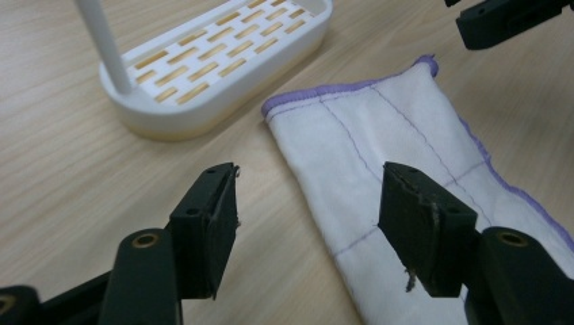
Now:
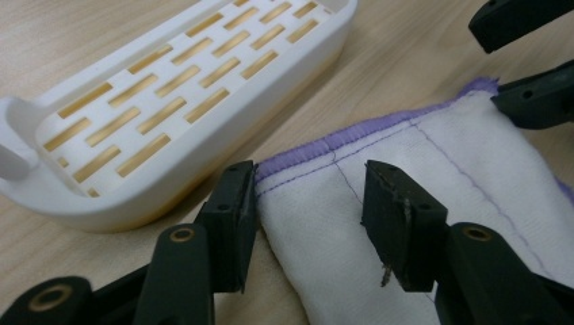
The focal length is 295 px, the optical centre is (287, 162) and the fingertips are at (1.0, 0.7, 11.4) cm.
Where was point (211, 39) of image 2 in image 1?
[233, 28]
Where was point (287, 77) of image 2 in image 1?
[285, 53]
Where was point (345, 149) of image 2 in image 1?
[328, 95]
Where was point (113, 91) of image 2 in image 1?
[169, 55]
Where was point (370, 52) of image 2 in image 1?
[341, 45]
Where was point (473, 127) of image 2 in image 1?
[415, 91]
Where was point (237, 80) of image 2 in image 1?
[251, 54]
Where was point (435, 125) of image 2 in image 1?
[388, 89]
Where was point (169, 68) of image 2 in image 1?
[206, 44]
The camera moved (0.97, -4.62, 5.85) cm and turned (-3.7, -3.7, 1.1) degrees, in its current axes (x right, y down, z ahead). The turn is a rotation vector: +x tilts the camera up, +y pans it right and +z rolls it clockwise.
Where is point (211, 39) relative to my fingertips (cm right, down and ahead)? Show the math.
In image 1: (233, 28)
Lens distortion: small
With the camera's turn undone = (233, 28) rotated by (3.7, 3.7, -1.1) degrees = (248, 7)
Disparity in x = 248 - 211 = 37 px
Pixels from centre = 248 - 287 = -39 px
Depth = (focal length * move right - pixels from centre * move ahead) / disparity = (295 * 0.97 - (-39) * 5.85) / 37 = (286.15 - (-228.15)) / 37 = 514.3 / 37 = 13.9 cm
Right of the camera = (x - centre x) * depth / focal length = (211 - 287) * 13.9 / 295 = -3.6 cm
Down from the camera = (y - centre y) * depth / focal length = (39 - 162) * 13.9 / 295 = -5.8 cm
Offset = (right, down, depth) - fingertips = (-3.6, -5.8, 13.9) - (1.0, 0.7, 11.4) = (-4.6, -6.5, 2.5) cm
Is that point where the fingertips would close? no
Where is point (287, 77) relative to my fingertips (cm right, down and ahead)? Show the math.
In image 1: (285, 53)
Lens distortion: small
With the camera's turn undone = (285, 53) rotated by (3.7, 3.7, -1.1) degrees = (302, 30)
Disparity in y = 30 - 77 = -47 px
Pixels from centre = 30 - 162 = -132 px
Depth = (focal length * move down - pixels from centre * move ahead) / disparity = (295 * (-4.62) - (-132) * 5.85) / (-47) = (-1362.9 - (-772.2)) / (-47) = -590.7 / (-47) = 12.6 cm
Right of the camera = (x - centre x) * depth / focal length = (287 - 287) * 12.6 / 295 = 0.0 cm
Down from the camera = (y - centre y) * depth / focal length = (77 - 162) * 12.6 / 295 = -3.6 cm
Offset = (right, down, depth) - fingertips = (0.0, -3.6, 12.6) - (1.0, 0.7, 11.4) = (-1.0, -4.3, 1.2) cm
Is that point where the fingertips would close? no
